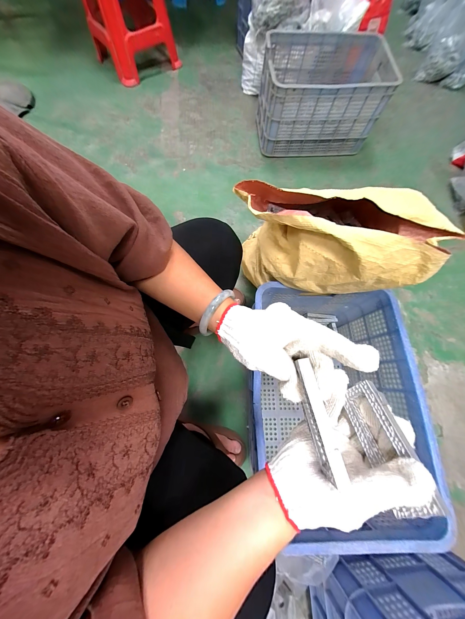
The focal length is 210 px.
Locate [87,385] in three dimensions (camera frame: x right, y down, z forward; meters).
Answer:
(-0.110, 0.058, 0.156)

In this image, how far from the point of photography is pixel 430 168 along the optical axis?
108.4 centimetres

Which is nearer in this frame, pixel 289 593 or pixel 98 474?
pixel 98 474

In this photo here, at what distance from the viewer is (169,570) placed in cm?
19.1

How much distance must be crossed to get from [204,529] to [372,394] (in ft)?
0.746

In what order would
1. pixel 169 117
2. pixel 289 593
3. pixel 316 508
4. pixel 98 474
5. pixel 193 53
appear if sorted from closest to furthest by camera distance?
1. pixel 98 474
2. pixel 316 508
3. pixel 289 593
4. pixel 169 117
5. pixel 193 53

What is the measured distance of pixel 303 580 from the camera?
0.410 metres

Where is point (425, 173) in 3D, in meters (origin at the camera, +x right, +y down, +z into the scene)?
(1.014, -0.714, 1.080)

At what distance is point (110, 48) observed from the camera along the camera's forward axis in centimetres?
108.6

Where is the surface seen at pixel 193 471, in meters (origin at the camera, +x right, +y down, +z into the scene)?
(-0.057, 0.238, 0.301)

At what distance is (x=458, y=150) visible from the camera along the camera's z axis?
1.065 metres

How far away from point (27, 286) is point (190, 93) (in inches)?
64.77

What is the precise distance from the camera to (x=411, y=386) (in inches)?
17.97

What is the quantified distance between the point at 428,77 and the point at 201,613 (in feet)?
8.076

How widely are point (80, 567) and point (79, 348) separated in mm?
140

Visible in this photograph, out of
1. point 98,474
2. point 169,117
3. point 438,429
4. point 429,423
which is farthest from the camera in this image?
point 169,117

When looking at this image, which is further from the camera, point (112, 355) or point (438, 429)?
point (438, 429)

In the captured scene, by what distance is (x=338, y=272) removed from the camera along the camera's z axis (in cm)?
40.4

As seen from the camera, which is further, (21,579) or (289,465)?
(289,465)

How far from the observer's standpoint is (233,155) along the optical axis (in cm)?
106.5

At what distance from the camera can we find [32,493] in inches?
4.74

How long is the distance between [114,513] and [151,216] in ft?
0.931

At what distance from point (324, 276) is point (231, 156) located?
0.977 meters
